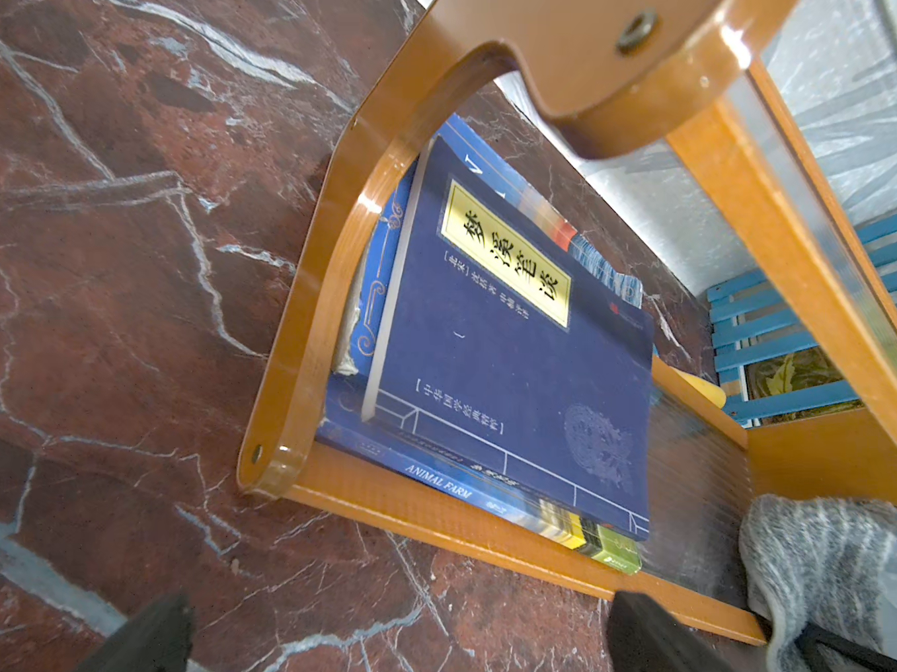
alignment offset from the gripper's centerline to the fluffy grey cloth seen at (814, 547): right by 0.329 m, then down by 0.191 m
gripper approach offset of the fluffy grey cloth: 0.190 m
